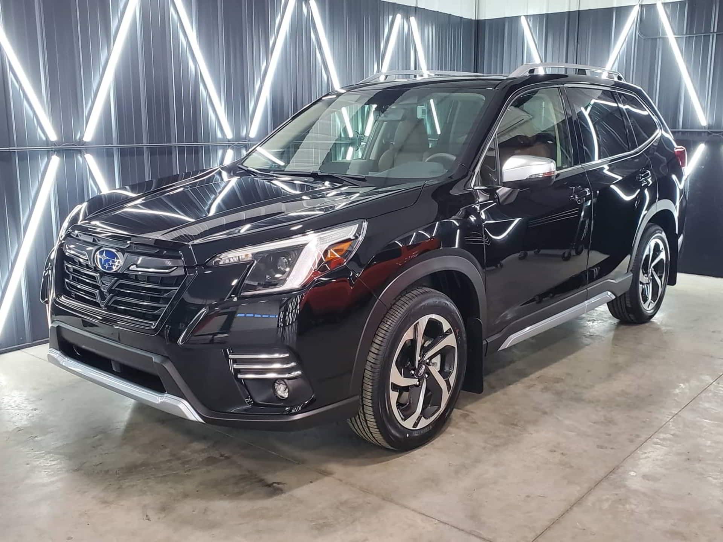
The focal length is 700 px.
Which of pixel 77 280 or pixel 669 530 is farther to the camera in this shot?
pixel 77 280

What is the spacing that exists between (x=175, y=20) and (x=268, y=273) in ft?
11.2

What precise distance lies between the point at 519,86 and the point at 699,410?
1.88 metres

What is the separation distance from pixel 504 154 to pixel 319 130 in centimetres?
111

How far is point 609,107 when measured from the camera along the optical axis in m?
4.27

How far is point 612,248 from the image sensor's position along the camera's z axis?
13.6ft

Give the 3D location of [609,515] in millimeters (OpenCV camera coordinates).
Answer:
(919, 904, 2596)

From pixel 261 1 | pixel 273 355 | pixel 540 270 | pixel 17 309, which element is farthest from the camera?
pixel 261 1

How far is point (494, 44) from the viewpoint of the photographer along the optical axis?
8297 millimetres

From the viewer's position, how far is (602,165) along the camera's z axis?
4.02 m

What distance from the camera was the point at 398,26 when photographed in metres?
7.39

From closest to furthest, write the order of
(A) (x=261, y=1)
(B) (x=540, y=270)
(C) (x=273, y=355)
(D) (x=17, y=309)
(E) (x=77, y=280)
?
(C) (x=273, y=355) < (E) (x=77, y=280) < (B) (x=540, y=270) < (D) (x=17, y=309) < (A) (x=261, y=1)

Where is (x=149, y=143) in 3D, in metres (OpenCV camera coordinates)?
(-1.55, -0.94, 5.14)

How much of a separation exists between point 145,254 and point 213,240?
279 millimetres

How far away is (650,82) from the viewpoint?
691cm

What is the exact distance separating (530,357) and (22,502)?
2.91m

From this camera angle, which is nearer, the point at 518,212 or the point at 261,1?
the point at 518,212

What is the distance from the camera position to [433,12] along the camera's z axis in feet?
25.8

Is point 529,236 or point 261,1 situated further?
point 261,1

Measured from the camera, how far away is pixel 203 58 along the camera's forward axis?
17.8 ft

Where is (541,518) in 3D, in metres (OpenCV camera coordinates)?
(0.66, 0.91, 2.58)

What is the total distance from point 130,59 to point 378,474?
3509 mm

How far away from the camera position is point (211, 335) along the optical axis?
2.49m
